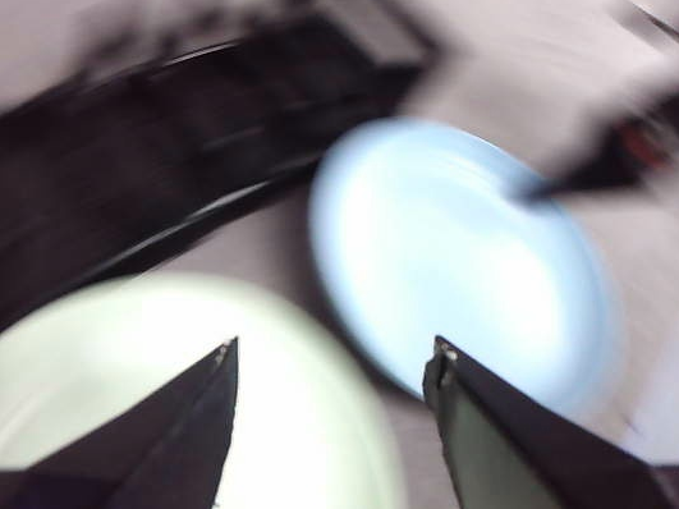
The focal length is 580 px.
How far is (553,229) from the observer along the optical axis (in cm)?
43.8

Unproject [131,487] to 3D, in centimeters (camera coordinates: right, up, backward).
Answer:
(-2.8, -3.1, -7.8)

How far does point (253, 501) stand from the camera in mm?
268

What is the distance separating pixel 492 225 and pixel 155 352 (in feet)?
0.84

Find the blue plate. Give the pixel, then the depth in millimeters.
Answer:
[460,258], 396 millimeters

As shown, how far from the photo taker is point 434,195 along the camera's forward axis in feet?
1.38

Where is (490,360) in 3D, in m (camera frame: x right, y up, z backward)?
(0.093, -0.065, -0.361)

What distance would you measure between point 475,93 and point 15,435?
43.3cm

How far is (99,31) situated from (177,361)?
233 millimetres

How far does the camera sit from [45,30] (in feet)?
1.19

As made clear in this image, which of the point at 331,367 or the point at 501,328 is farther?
the point at 501,328

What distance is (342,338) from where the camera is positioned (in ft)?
1.08

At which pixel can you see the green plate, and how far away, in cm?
[281,425], 29.0 cm

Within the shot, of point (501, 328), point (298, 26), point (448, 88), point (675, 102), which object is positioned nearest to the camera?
point (675, 102)

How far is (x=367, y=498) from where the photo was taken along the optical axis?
28.8cm

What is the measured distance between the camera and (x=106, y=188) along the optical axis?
0.31m

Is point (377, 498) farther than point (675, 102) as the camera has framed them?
No

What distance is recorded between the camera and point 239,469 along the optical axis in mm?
272

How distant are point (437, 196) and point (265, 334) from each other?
17.6 centimetres
